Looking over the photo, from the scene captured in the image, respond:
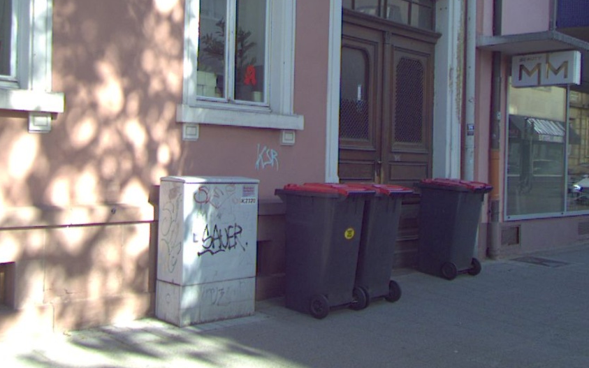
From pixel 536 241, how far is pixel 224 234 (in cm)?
651

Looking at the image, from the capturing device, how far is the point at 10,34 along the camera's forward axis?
471cm

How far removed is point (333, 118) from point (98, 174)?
2.79 meters

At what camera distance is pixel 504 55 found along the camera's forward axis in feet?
31.4

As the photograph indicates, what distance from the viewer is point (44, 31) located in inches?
184

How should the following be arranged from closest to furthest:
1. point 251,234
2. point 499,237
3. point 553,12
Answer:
point 251,234, point 499,237, point 553,12

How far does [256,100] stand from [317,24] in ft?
3.31

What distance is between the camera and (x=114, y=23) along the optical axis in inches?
201

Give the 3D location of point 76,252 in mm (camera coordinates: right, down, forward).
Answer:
(-1568, 476, 4849)

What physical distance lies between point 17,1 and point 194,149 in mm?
1815

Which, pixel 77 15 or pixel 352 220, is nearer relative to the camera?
pixel 77 15

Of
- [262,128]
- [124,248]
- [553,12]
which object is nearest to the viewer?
[124,248]

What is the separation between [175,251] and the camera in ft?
17.2

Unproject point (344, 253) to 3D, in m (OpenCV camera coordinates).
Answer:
(0.39, 0.55, 5.87)

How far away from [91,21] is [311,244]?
250cm

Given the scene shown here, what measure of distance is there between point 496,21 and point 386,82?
2.28m

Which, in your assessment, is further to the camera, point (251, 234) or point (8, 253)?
point (251, 234)

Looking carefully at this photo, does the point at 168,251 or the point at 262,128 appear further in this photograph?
the point at 262,128

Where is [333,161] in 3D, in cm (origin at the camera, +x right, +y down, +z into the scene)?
(37, -22, 708)

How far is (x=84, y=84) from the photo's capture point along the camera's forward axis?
490 centimetres

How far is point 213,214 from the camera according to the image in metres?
5.34

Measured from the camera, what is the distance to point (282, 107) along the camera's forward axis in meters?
6.56

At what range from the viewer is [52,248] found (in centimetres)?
471
